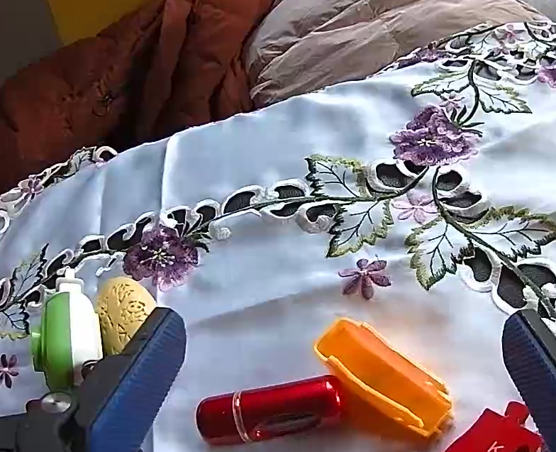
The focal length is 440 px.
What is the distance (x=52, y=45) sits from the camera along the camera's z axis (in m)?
0.777

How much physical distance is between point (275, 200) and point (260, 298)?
7.7 centimetres

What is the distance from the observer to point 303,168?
12.26 inches

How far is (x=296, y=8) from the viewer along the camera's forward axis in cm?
51.7

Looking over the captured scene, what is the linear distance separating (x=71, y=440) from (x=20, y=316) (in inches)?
10.79

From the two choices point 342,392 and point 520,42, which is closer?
point 342,392

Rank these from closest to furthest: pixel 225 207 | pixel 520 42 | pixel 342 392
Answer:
pixel 342 392
pixel 225 207
pixel 520 42

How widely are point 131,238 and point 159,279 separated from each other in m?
0.053

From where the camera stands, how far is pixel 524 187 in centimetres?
24.1

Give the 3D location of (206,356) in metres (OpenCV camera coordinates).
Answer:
(-0.041, 0.073, 0.235)

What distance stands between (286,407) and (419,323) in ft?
0.265

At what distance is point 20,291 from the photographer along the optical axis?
0.312 meters

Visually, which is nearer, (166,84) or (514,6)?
(514,6)

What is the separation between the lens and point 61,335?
0.211m

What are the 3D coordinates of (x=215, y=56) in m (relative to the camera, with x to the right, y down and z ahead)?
(-0.086, -0.218, 0.535)

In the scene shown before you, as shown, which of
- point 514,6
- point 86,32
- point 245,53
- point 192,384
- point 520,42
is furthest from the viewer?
point 86,32

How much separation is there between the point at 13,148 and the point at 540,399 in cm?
69.7

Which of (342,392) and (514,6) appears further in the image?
(514,6)

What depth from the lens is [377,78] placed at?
360 mm

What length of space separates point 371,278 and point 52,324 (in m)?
0.181

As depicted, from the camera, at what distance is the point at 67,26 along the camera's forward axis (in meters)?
0.756

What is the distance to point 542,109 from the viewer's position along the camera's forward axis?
280 mm

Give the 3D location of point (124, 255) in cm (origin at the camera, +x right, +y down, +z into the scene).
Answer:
(-11.3, 2.2, 30.6)
